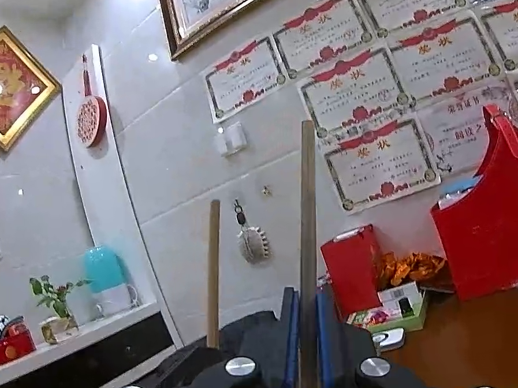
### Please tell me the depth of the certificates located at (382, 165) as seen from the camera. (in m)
0.919 metres

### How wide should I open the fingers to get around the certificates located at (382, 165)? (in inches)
10.4 inches

